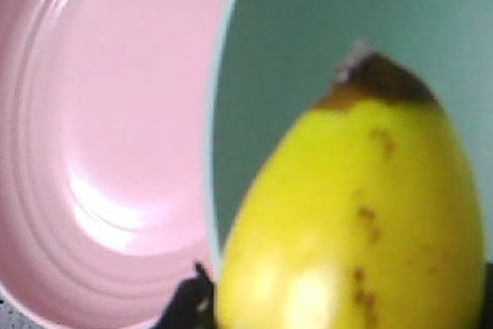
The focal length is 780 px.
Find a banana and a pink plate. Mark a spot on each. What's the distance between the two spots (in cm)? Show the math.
Banana: pixel (353, 283), depth: about 8.6 cm
Pink plate: pixel (83, 104), depth: about 35.6 cm
Difference in the image plane: about 11.1 cm
Depth difference = 35.6 - 8.6 = 27.0 cm
Distance = sqrt(difference in the image plane^2 + depth difference^2) = sqrt(11.1^2 + 27.0^2) = 29.2 cm
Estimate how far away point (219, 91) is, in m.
0.19
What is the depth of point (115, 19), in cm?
35.2
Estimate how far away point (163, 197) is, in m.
0.32
